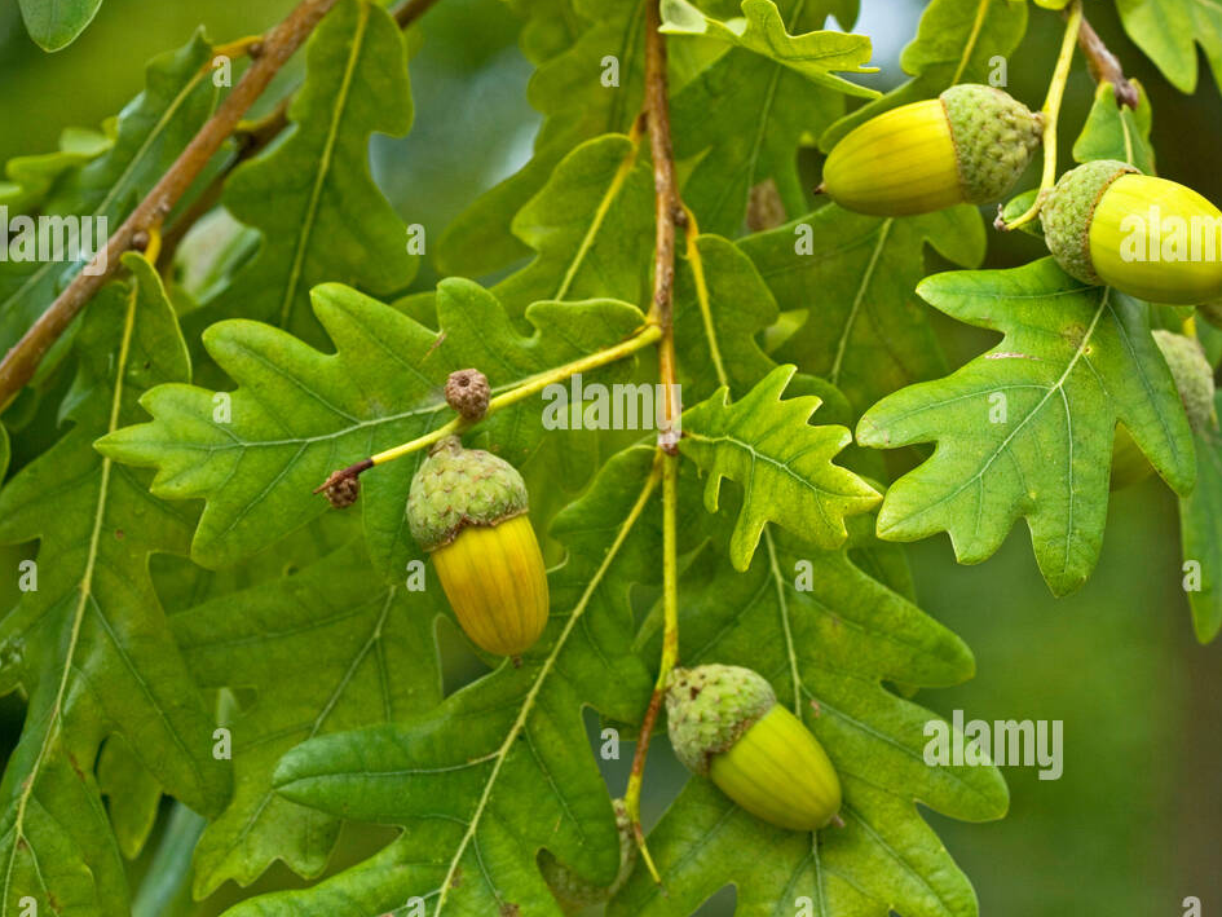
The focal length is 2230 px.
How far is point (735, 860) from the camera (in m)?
0.31
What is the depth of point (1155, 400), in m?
0.30
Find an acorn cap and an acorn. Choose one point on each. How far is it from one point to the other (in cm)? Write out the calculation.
Acorn cap: at (460, 493), depth ~ 29.1 cm
Acorn: at (481, 545), depth ~ 29.1 cm
Offset across the image ~ 0.7 cm
Depth offset = 29.1 - 29.1 = 0.0 cm
Straight-line distance = sqrt(offset across the image**2 + depth offset**2) = sqrt(0.7**2 + 0.0**2) = 0.7 cm
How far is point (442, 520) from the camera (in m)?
0.29
